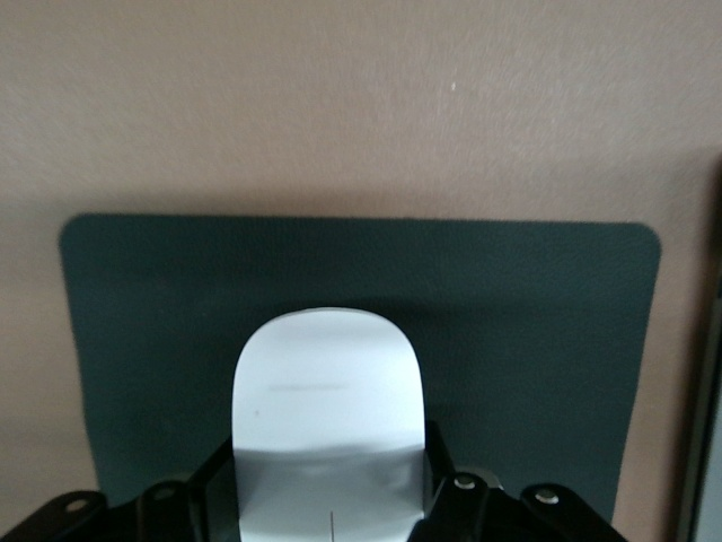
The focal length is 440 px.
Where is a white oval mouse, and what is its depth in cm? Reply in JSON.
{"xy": [329, 395], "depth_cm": 13.4}
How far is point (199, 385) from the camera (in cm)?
16.1
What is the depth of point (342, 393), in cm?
13.4
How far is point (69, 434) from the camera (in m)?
0.166
